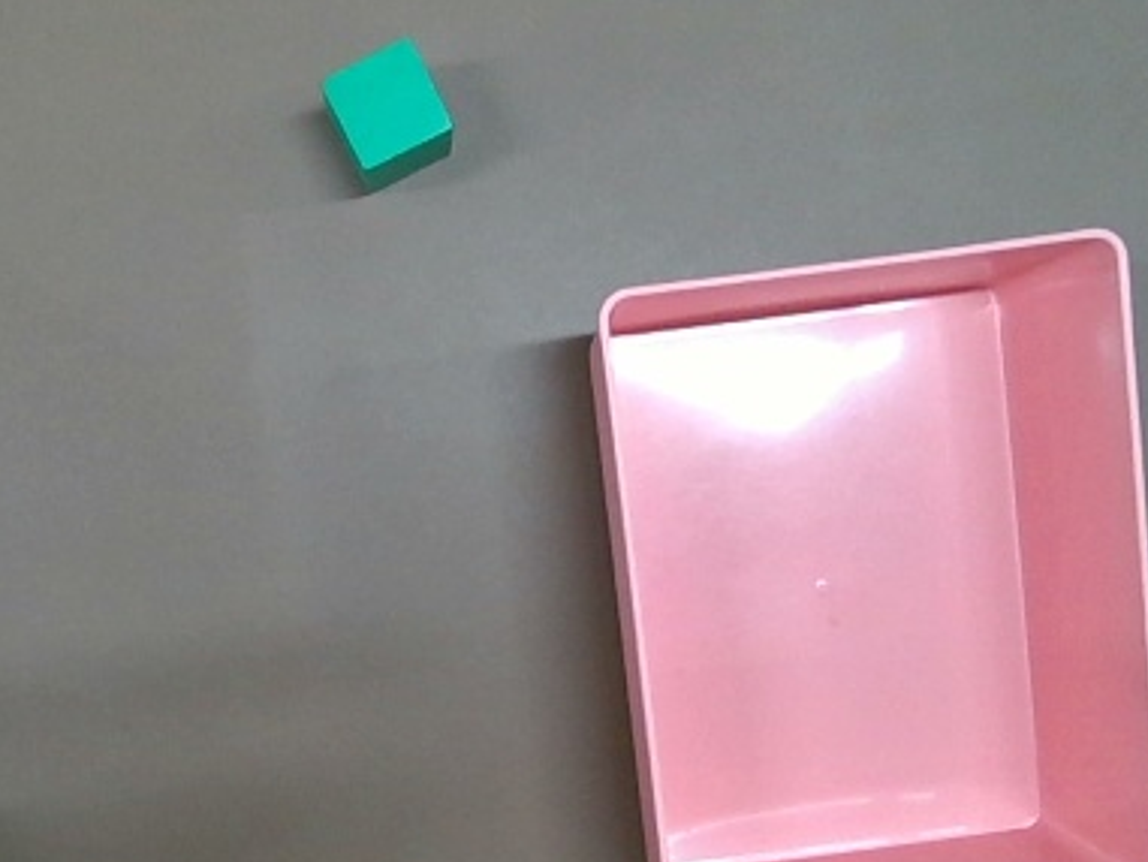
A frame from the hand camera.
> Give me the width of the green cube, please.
5.1 cm
